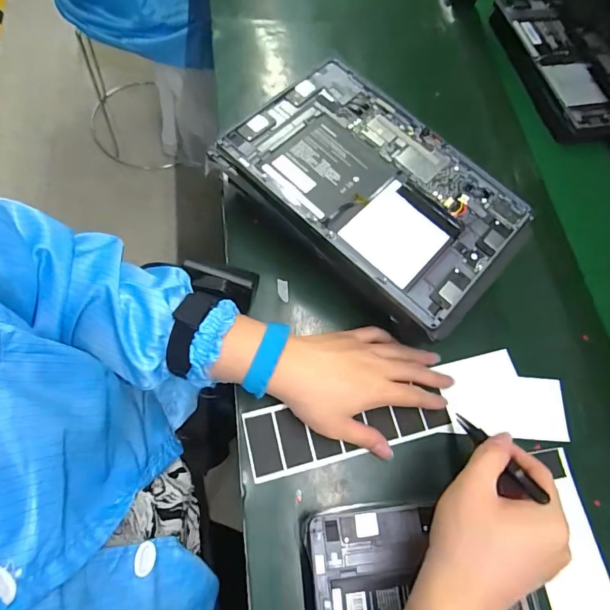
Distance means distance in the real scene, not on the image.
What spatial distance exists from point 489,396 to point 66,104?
1.57 meters

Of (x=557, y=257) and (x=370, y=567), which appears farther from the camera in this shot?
(x=557, y=257)

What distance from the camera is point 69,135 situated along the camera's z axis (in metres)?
1.34

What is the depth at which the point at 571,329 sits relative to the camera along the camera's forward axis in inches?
17.26

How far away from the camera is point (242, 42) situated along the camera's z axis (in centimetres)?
52.3

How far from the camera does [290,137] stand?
0.39 m

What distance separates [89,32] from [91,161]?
456 mm

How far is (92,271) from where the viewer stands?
0.33m

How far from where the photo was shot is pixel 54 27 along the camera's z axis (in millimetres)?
1438

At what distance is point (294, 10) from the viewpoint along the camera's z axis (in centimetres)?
65.8

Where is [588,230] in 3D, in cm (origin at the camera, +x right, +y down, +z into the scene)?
(34.4, -9.0, 50.5)

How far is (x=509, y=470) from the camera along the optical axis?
30.0cm

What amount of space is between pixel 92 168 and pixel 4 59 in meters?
0.53

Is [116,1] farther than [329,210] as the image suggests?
Yes

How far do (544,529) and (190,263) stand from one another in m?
0.33

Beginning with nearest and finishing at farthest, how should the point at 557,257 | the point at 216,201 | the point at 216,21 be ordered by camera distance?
the point at 557,257 → the point at 216,21 → the point at 216,201

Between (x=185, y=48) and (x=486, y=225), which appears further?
(x=185, y=48)

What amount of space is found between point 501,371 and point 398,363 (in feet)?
0.39

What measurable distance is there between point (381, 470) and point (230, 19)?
58.3cm

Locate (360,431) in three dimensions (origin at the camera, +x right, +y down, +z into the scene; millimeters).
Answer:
(47, 108, 360)

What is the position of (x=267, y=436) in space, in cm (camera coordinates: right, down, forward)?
(-3.2, 11.5, 36.9)

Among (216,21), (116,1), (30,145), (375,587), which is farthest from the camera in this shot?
(30,145)

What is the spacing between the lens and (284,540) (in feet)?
1.13
